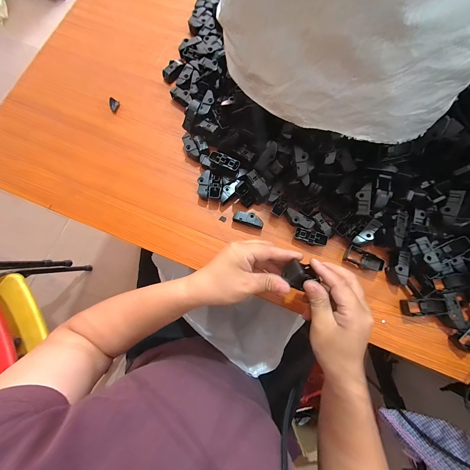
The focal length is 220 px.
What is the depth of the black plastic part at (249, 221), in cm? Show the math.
Edge pixels: (233, 214), (263, 223)
Actual size ≈ 4.6 cm
Apparent size = √((263 - 233)² + (223 - 214)²) = 31 px
Depth = focal length · actual size / apparent size = 220 · 4.6 / 31 = 32.6 cm
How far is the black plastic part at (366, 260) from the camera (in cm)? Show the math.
Edge pixels: (345, 251), (383, 268)
Actual size ≈ 6.0 cm
Apparent size = √((383 - 345)² + (268 - 251)²) = 42 px
Depth = focal length · actual size / apparent size = 220 · 6.0 / 42 = 31.4 cm
